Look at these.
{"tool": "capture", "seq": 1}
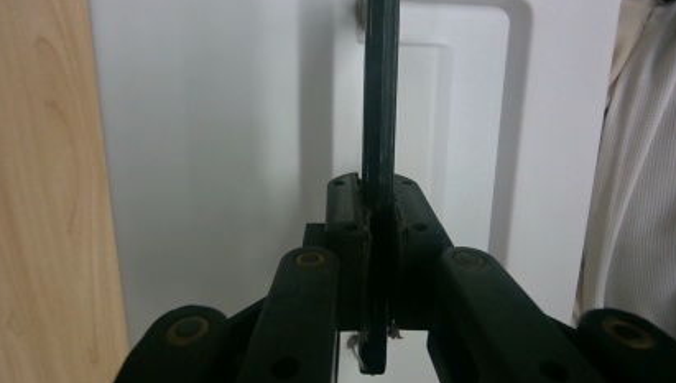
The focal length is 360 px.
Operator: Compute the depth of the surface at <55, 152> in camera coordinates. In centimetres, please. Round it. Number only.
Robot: 26
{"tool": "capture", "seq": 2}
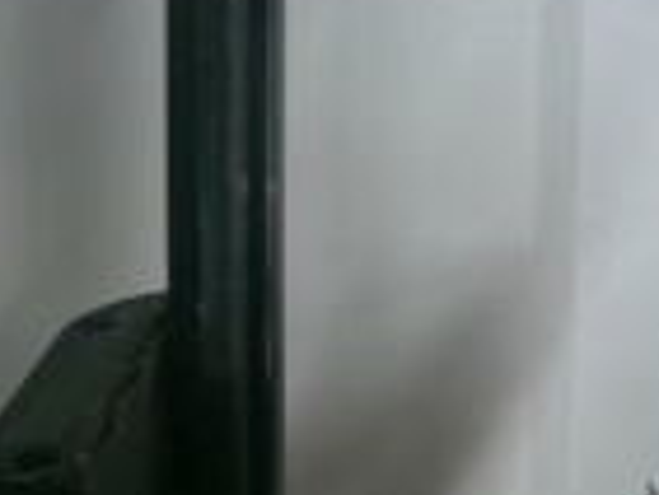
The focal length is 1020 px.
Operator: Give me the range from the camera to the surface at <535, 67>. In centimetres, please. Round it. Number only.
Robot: 14
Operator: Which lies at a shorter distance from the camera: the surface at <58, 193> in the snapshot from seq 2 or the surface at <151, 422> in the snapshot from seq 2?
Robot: surface at <151, 422> in the snapshot from seq 2
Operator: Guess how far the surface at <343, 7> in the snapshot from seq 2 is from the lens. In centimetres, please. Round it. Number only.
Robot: 13
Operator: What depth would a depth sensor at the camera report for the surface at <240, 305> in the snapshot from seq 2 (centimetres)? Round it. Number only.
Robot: 8
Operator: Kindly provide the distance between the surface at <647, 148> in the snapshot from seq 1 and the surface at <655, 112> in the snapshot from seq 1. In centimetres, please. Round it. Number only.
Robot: 3
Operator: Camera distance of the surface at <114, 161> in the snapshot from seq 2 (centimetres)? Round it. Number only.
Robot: 13
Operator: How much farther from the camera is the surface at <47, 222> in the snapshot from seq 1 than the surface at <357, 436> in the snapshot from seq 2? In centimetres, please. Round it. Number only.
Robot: 14
